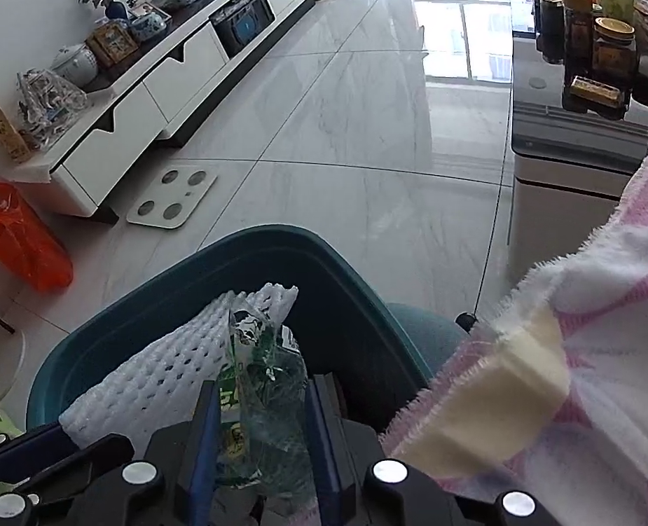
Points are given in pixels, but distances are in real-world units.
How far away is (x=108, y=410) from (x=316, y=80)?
1.78 meters

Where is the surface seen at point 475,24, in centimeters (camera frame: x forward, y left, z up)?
(179.4, -78.1, 116.5)

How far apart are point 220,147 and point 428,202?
0.83 m

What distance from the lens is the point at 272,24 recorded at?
199.6 centimetres

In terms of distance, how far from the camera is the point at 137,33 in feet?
4.86

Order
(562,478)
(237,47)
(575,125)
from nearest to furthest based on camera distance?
(562,478), (575,125), (237,47)

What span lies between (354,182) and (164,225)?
627 millimetres

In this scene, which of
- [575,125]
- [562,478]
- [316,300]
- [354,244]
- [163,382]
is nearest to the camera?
[562,478]

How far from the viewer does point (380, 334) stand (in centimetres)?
19.0

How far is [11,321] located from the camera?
1270 mm

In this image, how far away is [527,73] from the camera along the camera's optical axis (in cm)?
76.5

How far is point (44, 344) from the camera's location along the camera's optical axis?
3.784 feet

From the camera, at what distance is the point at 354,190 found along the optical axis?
1.24 meters

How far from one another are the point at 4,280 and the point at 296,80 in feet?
4.77

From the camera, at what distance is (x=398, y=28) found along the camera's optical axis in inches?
74.50

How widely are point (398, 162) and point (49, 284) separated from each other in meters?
1.23

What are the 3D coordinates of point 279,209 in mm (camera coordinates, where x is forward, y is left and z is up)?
(1258, 130, 159)

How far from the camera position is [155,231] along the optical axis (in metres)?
1.34

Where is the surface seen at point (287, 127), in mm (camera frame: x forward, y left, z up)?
(1533, 124, 502)

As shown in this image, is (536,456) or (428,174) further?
(428,174)

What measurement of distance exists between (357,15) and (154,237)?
1682 millimetres

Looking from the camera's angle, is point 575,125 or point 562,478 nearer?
point 562,478

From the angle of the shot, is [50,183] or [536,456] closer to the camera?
[536,456]
